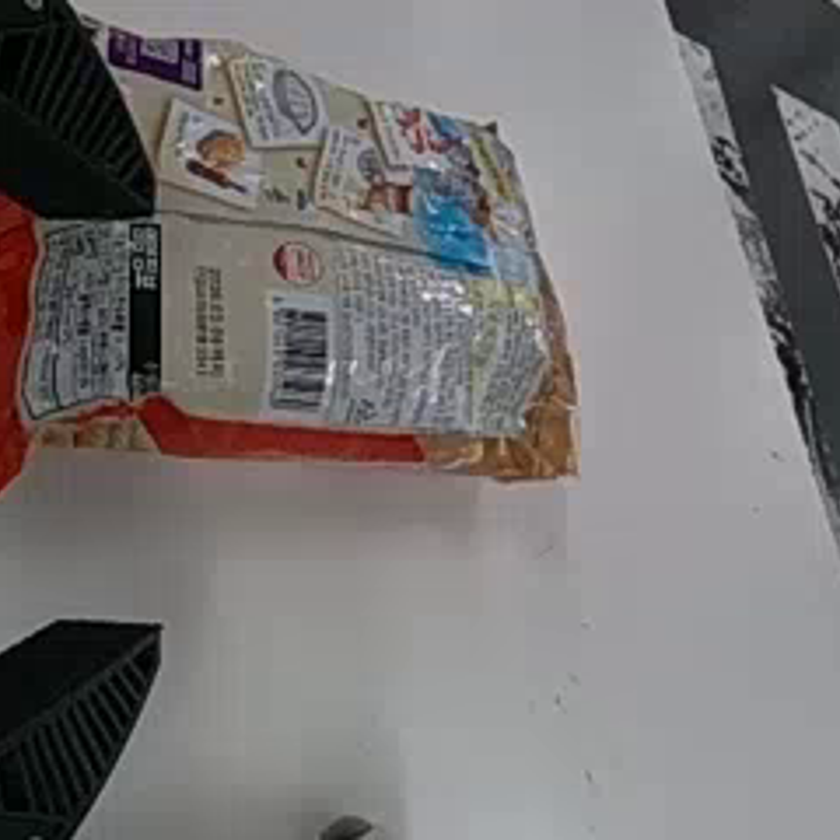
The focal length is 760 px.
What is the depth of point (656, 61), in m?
0.532
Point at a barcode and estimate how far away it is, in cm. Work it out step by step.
Position in the image: (299, 323)
Opposite edges: (298, 410), (302, 309)
Apparent size = sqrt((302 - 298)**2 + (410 - 309)**2) = 101 px
Real size ~ 3.0 cm
Depth = focal length * real size / apparent size = 760 * 3.0 / 101 = 22.6 cm
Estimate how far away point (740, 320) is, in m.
0.465
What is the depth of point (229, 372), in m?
0.215
